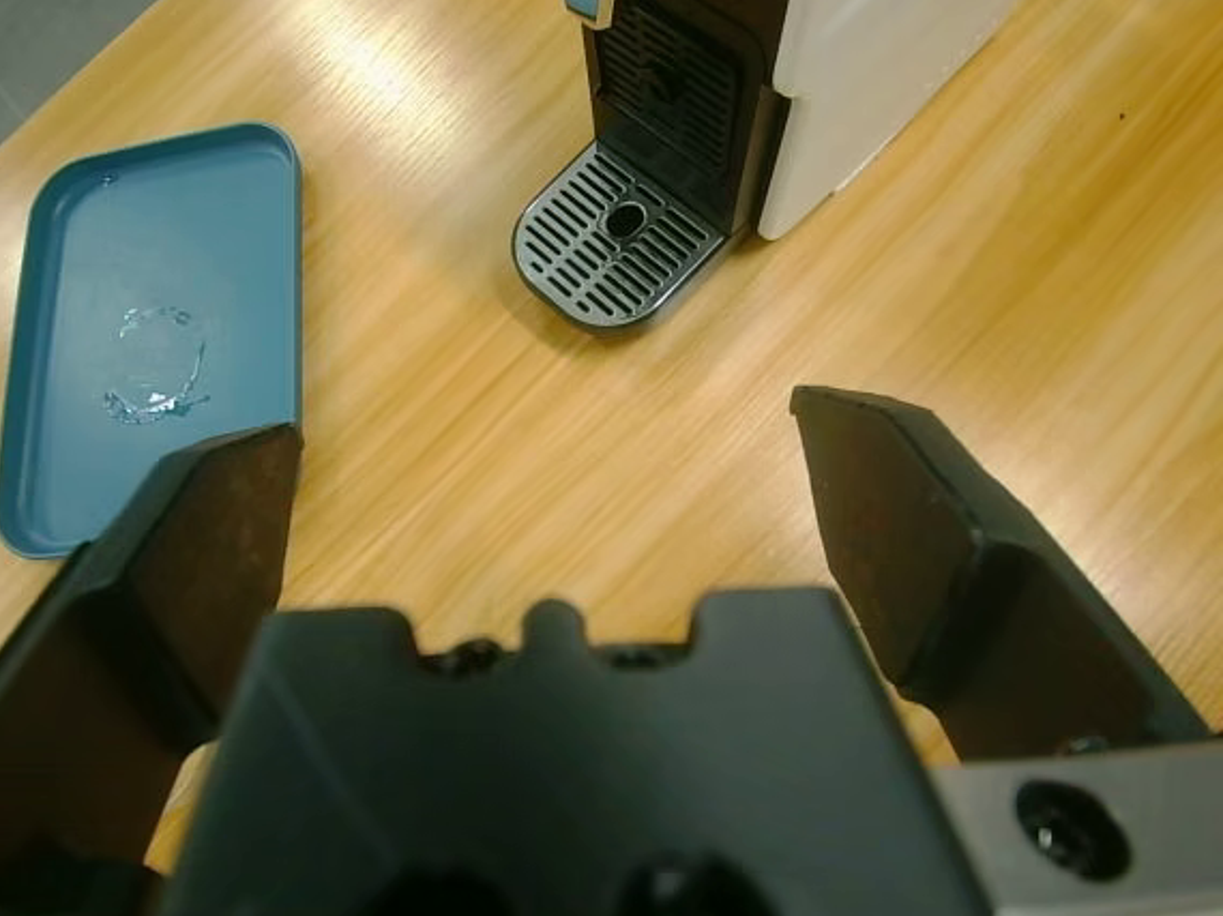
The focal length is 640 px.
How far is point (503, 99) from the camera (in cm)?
35.5
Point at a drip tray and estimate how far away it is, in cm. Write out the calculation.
Pixel: (606, 245)
Opposite edges: (549, 302), (661, 189)
Size in pixels = sqrt((661 - 549)**2 + (302 - 189)**2) = 159 px
Real size ~ 7.4 cm
Distance = focal length * real size / size in pixels = 640 * 7.4 / 159 = 29.8 cm
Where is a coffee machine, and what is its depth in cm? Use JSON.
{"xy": [762, 46], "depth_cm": 19.0}
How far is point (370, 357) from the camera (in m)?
0.331
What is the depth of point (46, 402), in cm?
35.5
